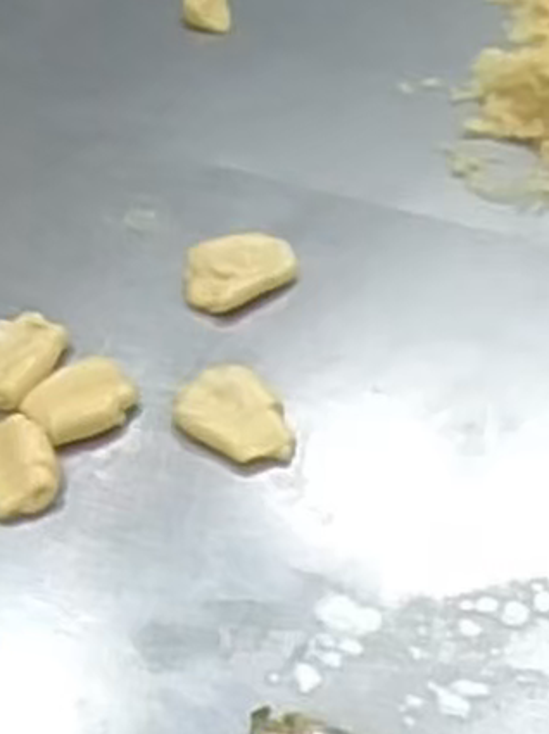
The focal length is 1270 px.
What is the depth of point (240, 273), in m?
0.592
